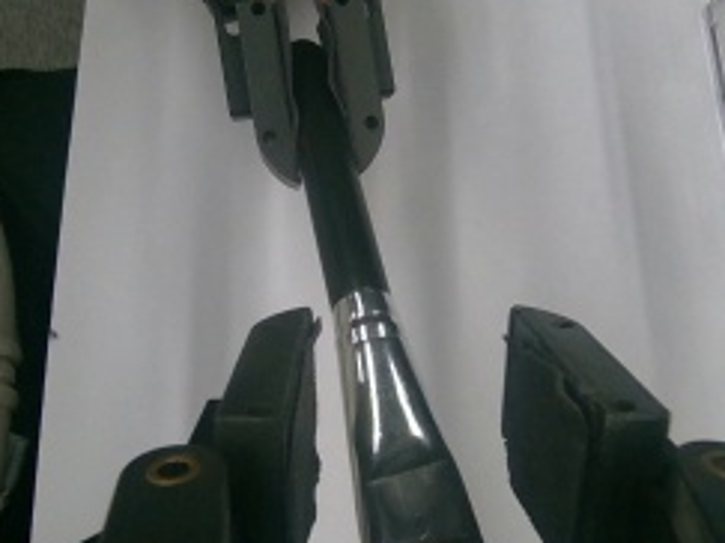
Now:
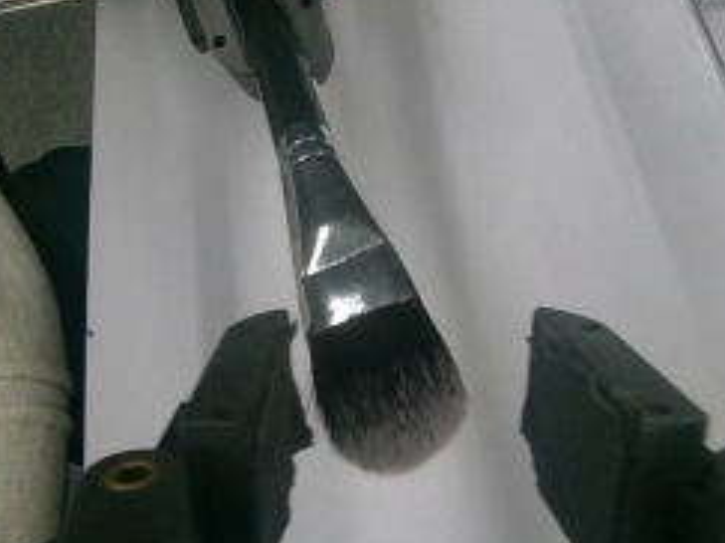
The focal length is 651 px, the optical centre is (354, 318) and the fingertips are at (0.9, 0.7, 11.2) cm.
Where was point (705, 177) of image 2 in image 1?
[699, 277]
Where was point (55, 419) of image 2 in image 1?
[2, 396]
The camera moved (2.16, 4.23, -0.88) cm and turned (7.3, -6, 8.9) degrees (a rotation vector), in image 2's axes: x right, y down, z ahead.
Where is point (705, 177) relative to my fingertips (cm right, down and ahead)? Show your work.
Match in image 1: (699, 277)
Lens distortion: small
With the camera's turn undone = (699, 277) rotated by (-7.3, 6, -8.9) degrees = (785, 298)
Parallax in y = 298 − 177 = 121 px
Pixels from centre = 298 − 318 = -20 px
Depth = (focal length × move down − pixels from centre × move ahead) ÷ parallax = (651 × 4.23 − (-20) × (-0.88)) ÷ 121 = (2753.73 − 17.6) ÷ 121 = 2736.13 ÷ 121 = 22.6 cm
Right of the camera ≈ 12.3 cm
Down from the camera ≈ -5.0 cm
Offset = (right, down, depth) − fingertips = (12.3, -5.0, 22.6) − (0.9, 0.7, 11.2) = (11.4, -5.7, 11.4) cm
If I closed now, would that point be between the fingertips? no
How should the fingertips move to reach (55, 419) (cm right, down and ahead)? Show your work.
Match in image 1: (2, 396)
Lens distortion: small
With the camera's turn undone = (2, 396) rotated by (-7.3, 6, -8.9) degrees = (99, 524)
Parallax in y = 524 − 419 = 105 px
Pixels from centre = 524 − 318 = 206 px
Depth = (focal length × move down − pixels from centre × move ahead) ÷ parallax = (651 × 4.23 − 206 × (-0.88)) ÷ 105 = (2753.73 − (-181.28)) ÷ 105 = 2935.01 ÷ 105 = 28.0 cm
Right of the camera = (x − centre x) × depth ÷ focal length = (55 − 354) × 28.0 ÷ 651 = -12.9 cm
Down from the camera = (y − centre y) × depth ÷ focal length = (419 − 318) × 28.0 ÷ 651 = 4.3 cm
Offset = (right, down, depth) − fingertips = (-12.9, 4.3, 28.0) − (0.9, 0.7, 11.2) = (-13.8, 3.6, 16.8) cm
If I closed now, would that point be between the fingertips? no
